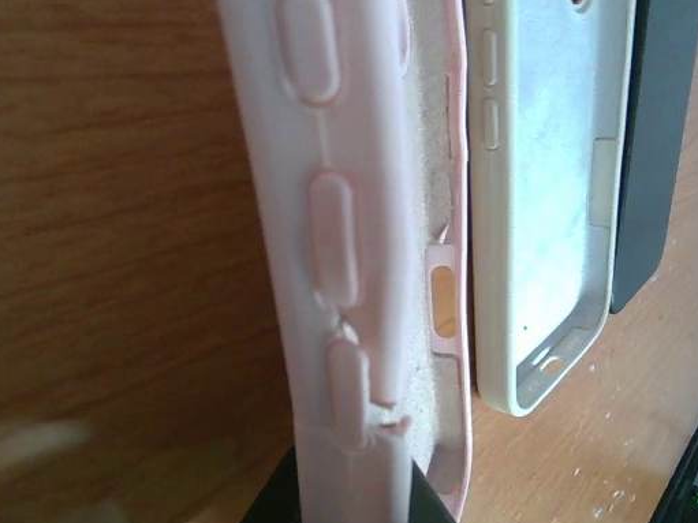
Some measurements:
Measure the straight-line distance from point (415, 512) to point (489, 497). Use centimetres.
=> 13.4 cm
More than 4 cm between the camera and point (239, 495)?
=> yep
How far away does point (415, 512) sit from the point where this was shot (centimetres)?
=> 6.6 cm
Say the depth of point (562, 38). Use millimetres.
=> 151 mm
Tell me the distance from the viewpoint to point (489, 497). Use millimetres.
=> 184 mm
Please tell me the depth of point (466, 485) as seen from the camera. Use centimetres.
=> 13.5 cm
